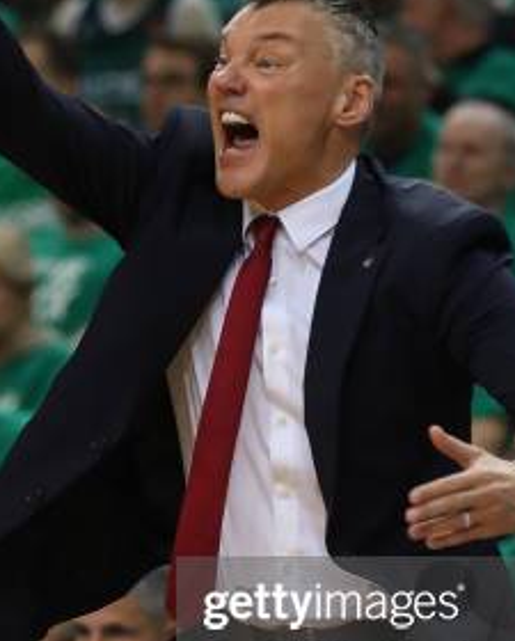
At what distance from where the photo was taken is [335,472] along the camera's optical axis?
9008mm

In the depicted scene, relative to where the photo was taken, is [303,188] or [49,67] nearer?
[303,188]

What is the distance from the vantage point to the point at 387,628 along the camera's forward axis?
907cm

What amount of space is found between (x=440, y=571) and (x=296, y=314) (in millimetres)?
449

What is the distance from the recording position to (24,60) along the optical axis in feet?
30.3

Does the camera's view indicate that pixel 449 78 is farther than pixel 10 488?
Yes

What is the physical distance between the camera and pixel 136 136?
9573 mm

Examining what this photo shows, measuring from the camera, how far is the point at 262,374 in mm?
9219

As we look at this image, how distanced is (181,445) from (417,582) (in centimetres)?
53

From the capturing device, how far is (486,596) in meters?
9.26

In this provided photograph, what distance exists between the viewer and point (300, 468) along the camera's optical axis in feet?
29.9

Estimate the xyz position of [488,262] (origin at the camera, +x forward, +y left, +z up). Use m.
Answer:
(9.18, -0.34, 0.08)

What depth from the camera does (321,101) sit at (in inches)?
368

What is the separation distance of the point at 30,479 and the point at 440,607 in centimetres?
64

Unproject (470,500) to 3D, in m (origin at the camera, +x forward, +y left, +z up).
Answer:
(8.19, -0.28, -0.23)

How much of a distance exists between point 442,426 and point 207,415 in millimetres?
378

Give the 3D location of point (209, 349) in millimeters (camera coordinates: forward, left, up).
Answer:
(9375, 71, -42)

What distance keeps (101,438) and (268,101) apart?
0.55 metres

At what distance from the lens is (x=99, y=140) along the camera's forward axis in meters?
9.42

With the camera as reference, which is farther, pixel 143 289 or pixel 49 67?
pixel 49 67

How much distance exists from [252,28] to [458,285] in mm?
552
